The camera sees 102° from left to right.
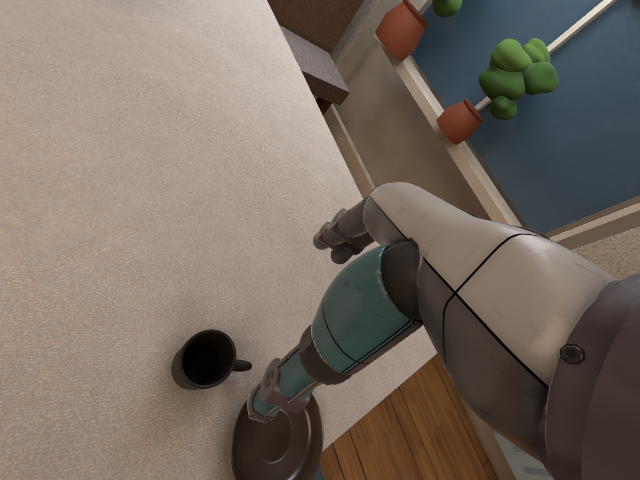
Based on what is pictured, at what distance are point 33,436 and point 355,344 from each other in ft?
1.40

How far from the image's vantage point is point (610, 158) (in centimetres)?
120.1

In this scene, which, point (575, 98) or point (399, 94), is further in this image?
point (399, 94)

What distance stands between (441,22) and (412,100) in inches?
20.98

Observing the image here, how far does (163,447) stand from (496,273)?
46.5cm

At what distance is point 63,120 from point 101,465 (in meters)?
0.55

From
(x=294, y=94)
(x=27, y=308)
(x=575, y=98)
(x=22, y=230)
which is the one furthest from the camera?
(x=575, y=98)

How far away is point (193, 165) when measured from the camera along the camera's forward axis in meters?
0.58

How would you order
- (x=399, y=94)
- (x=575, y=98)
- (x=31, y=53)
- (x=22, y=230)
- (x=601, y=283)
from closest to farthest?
(x=601, y=283) → (x=22, y=230) → (x=31, y=53) → (x=575, y=98) → (x=399, y=94)

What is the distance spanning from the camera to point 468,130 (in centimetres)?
141.1

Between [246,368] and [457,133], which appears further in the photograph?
[457,133]

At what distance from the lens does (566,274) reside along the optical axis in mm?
62

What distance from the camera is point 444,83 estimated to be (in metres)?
1.71

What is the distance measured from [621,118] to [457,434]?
201.5 cm

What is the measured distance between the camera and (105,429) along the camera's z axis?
324 mm

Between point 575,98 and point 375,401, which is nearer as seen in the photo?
point 375,401

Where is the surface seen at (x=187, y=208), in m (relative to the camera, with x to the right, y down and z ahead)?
(-0.270, -0.064, 0.525)

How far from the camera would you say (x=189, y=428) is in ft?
1.22

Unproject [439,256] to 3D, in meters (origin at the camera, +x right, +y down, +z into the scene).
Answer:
(0.039, 0.005, 0.084)

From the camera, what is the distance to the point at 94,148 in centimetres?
47.4

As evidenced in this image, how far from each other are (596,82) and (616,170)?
1.400 ft

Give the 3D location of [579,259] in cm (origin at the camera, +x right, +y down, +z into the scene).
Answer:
(6.7, 0.5, 6.7)

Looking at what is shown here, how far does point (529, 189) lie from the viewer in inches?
56.18
